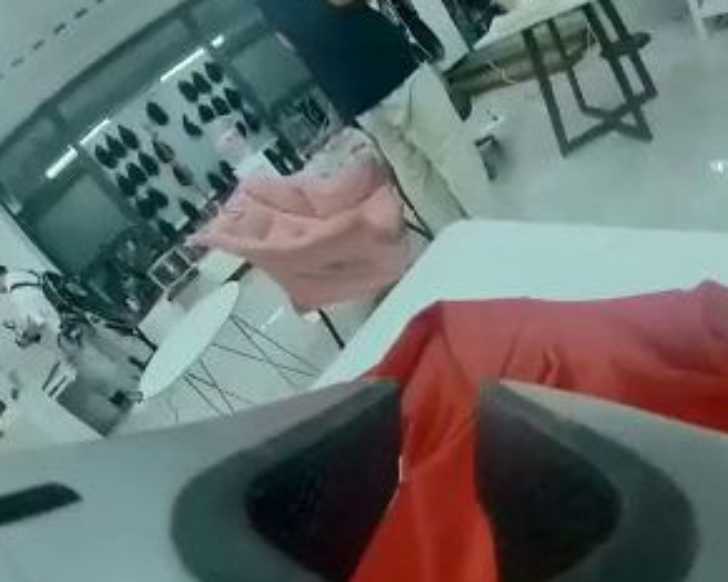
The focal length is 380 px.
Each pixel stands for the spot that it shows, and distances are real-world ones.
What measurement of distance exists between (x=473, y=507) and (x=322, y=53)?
49.98 inches

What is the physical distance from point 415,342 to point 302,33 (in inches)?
45.60

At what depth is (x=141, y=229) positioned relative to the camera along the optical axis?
367.0 cm

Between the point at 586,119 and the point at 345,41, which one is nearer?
the point at 345,41

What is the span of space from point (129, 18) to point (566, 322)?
4540 mm

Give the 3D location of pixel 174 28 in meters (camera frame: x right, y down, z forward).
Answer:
(-2.150, -2.623, 3.294)

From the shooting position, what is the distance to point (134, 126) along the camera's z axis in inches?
135.39

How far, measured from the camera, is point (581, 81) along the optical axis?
6.916ft

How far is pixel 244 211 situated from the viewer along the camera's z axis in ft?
5.746

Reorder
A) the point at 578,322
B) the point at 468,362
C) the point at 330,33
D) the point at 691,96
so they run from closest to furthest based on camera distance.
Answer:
the point at 578,322 < the point at 468,362 < the point at 330,33 < the point at 691,96

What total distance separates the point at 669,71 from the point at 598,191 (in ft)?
3.609

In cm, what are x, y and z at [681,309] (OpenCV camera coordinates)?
(17.7, 2.0, 17.3)

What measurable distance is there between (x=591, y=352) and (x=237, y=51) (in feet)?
14.861

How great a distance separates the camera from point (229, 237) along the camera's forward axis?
4.970 feet

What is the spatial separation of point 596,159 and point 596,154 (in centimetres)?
4.3

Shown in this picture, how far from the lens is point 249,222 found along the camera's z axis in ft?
5.642

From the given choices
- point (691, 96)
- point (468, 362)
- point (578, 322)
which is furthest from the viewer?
point (691, 96)

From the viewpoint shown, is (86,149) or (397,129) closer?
(397,129)

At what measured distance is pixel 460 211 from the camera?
61.20 inches

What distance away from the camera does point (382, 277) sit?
158.7 cm

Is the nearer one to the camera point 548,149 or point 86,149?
point 548,149

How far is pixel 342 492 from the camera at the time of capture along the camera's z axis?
9.5 centimetres

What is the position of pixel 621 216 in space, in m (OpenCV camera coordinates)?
(0.984, -0.248, 1.229)
